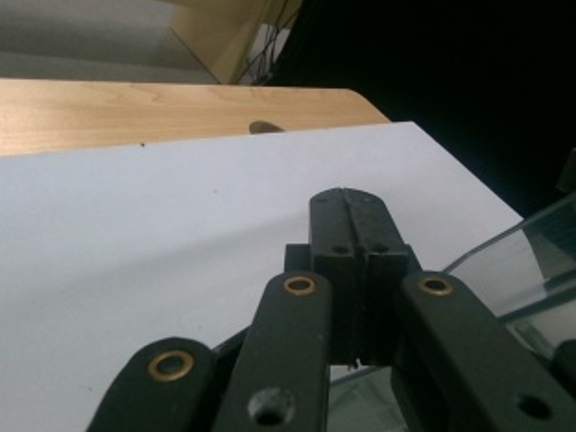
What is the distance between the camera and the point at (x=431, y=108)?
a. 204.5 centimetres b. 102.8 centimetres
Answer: b. 102.8 centimetres
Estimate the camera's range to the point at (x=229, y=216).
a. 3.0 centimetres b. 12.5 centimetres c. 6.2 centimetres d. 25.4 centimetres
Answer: d. 25.4 centimetres
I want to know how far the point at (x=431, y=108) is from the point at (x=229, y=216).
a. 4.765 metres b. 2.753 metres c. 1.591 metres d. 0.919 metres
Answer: d. 0.919 metres
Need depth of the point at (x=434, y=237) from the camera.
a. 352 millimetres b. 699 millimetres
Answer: a. 352 millimetres
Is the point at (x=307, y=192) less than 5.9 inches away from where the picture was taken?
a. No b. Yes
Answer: a. No
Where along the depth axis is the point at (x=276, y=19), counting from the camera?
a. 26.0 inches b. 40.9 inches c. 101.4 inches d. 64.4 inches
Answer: d. 64.4 inches
